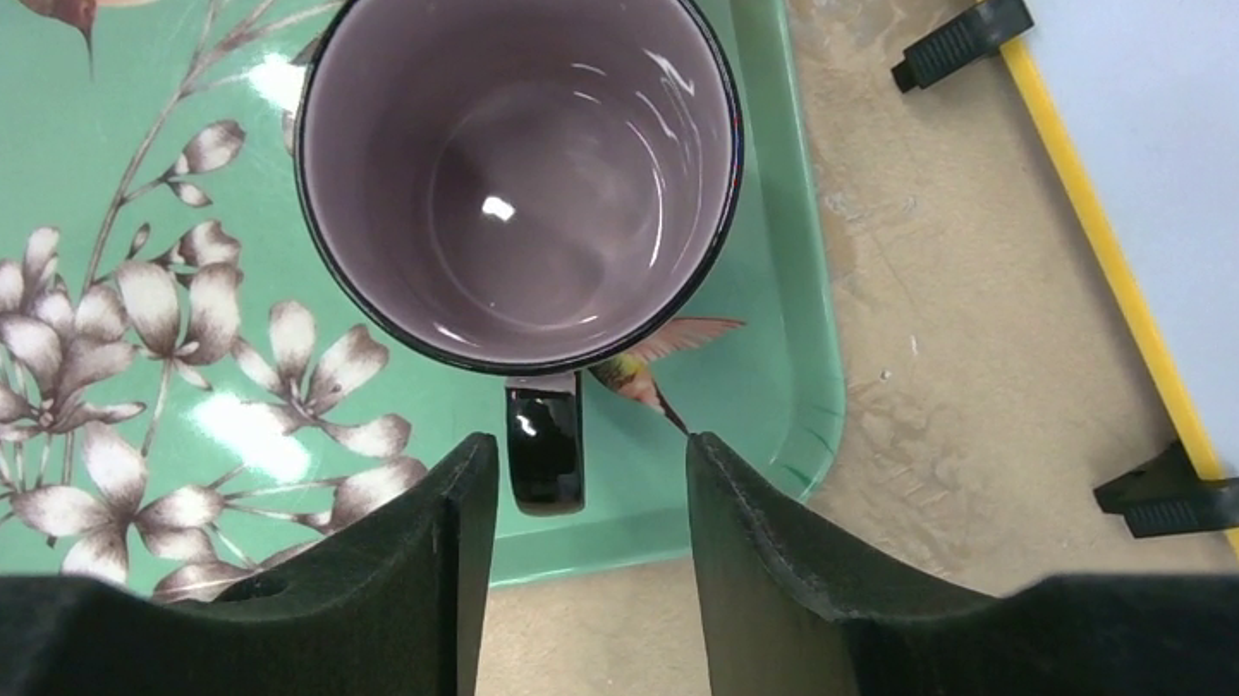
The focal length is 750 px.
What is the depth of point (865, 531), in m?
0.241
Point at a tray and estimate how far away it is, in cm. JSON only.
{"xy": [102, 442], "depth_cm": 23.7}
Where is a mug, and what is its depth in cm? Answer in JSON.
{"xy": [518, 146], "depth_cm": 19.1}
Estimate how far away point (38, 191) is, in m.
0.233
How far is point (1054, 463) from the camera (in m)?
0.240
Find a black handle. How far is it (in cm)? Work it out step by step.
Position in the image: (542, 399)
Edges: (542, 378), (548, 514)
Size in the image = √((548 - 542)² + (514 - 378)²) = 136 px
Physical size ≈ 2.9 cm
Depth = focal length × physical size / size in the image = 750 × 2.9 / 136 = 16.0 cm
